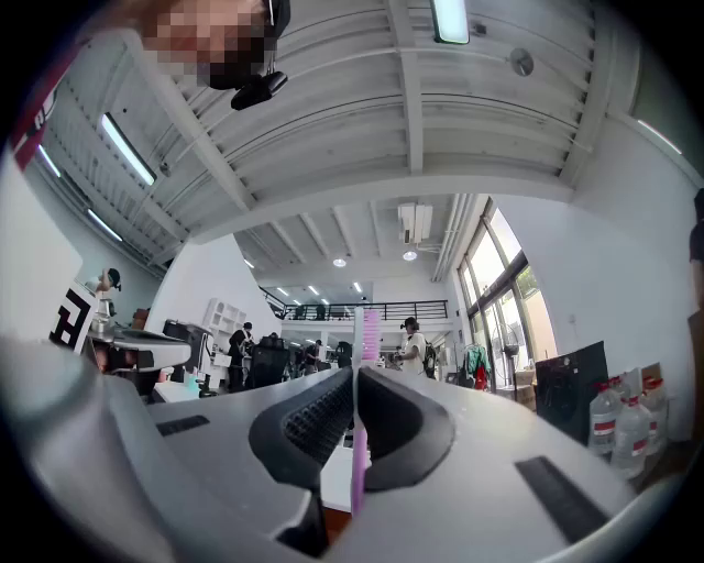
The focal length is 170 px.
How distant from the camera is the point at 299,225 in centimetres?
712.2

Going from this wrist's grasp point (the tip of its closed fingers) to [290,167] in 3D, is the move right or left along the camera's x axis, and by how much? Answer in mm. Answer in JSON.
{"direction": "left", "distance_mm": 699}

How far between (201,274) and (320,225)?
5.262 metres

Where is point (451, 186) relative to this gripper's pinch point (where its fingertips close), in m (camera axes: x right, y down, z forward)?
(0.925, -1.005, 1.234)

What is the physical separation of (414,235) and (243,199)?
17.902ft

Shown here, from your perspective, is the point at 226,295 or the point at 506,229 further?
the point at 226,295

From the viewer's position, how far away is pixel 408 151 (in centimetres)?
121.8

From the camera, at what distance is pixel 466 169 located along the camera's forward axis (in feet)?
4.060

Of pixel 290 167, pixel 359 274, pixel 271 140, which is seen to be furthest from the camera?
pixel 359 274

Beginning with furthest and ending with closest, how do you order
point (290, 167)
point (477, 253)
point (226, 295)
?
1. point (477, 253)
2. point (226, 295)
3. point (290, 167)

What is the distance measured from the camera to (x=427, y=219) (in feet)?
16.713

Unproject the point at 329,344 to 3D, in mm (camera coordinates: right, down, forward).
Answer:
(-1363, 3033, 8059)

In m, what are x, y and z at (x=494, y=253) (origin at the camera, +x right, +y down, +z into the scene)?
(3.633, -0.826, 3.604)

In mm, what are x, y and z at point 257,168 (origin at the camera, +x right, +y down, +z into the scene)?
(-1108, -1306, 1483)

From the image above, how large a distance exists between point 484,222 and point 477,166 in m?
3.467

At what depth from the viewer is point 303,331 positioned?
782.1 centimetres

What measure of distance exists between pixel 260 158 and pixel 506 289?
503.6cm

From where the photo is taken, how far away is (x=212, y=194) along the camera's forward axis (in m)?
1.712

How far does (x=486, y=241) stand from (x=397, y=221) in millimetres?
3413

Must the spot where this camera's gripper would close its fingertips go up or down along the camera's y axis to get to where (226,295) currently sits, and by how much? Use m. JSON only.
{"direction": "down", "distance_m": 0.213}

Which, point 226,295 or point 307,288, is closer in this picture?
point 226,295

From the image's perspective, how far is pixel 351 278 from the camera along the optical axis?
27.480 ft

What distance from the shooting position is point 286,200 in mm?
1630

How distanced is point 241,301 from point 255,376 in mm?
3073

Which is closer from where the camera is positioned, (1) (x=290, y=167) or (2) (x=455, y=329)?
(1) (x=290, y=167)

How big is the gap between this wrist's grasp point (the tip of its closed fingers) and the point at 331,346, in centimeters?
854.8

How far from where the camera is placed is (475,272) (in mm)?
4782
